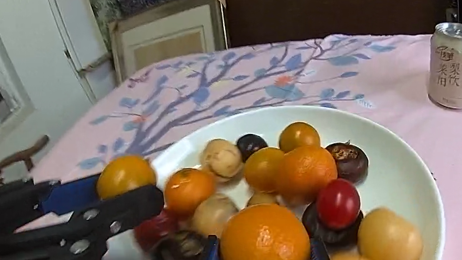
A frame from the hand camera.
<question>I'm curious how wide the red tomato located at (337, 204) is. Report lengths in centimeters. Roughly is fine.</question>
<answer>roughly 3 cm</answer>
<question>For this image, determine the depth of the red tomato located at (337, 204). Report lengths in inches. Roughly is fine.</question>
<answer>The depth is 7 in.</answer>
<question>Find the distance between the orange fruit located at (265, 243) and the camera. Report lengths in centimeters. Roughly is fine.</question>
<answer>That's 11 cm.</answer>
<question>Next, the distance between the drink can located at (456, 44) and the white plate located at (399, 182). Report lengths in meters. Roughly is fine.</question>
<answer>About 0.17 m.</answer>
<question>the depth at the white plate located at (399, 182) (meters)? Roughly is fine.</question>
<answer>0.22 m or so.</answer>
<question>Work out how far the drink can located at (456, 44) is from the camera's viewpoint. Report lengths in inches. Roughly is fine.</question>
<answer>Somewhere near 10 in.</answer>
